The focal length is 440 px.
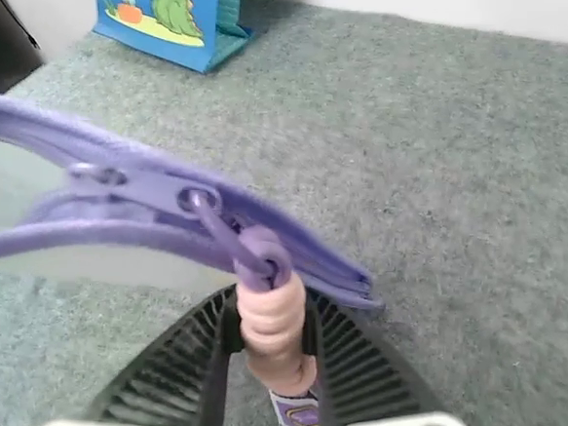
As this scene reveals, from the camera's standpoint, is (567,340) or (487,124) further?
(487,124)

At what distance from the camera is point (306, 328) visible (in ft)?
0.378

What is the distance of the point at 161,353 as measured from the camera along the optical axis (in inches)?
3.81

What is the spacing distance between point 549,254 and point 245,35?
1.189 feet

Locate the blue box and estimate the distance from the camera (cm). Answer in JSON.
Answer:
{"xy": [171, 14], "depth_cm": 46.2}

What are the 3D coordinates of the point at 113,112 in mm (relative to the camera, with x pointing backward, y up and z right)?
(-460, 103, -174)

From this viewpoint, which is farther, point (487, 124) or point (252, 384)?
point (487, 124)

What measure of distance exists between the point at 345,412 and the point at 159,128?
1.268 ft

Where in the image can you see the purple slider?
(201, 202)

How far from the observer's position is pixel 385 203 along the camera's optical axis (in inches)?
12.17

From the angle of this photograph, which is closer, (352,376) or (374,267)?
(352,376)

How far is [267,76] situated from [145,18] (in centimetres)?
16.2

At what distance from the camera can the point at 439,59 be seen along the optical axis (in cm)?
38.7

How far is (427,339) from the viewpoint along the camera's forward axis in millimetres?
245

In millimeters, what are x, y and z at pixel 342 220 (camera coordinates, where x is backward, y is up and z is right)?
(-309, -6, 41)

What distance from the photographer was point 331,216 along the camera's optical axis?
313 mm

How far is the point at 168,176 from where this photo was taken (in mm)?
111

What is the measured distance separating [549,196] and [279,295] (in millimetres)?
245

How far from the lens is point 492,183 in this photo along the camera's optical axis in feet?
0.973
